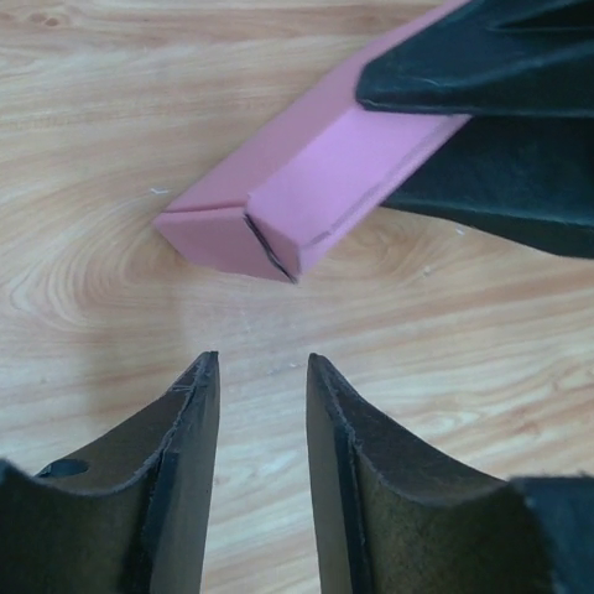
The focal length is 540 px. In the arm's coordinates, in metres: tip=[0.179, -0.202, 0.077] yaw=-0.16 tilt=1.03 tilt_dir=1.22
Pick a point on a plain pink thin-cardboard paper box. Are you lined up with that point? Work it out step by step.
Plain pink thin-cardboard paper box: at (314, 198)
Where the gripper would land, going straight down: (208, 361)
Offset right in the picture ≈ 0.008 m
Offset up in the picture ≈ 0.044 m
Picture right, in the arm's axes = (cos(yaw), sin(yaw)) = (cos(-0.16), sin(-0.16)) = (0.987, -0.159)
Picture up, in the arm's axes = (-sin(yaw), cos(yaw)) = (0.159, 0.987)
Move = offset right × picture right + offset up × picture up = 0.008 × (0.987, -0.159) + 0.044 × (0.159, 0.987) = (0.015, 0.042) m
Target = tip + move = (0.179, -0.202) + (0.015, 0.042) = (0.194, -0.160) m
Distance to move = √(0.015² + 0.042²) = 0.045 m
Lined up (within 0.02 m)? 0.045 ≥ 0.02, so no
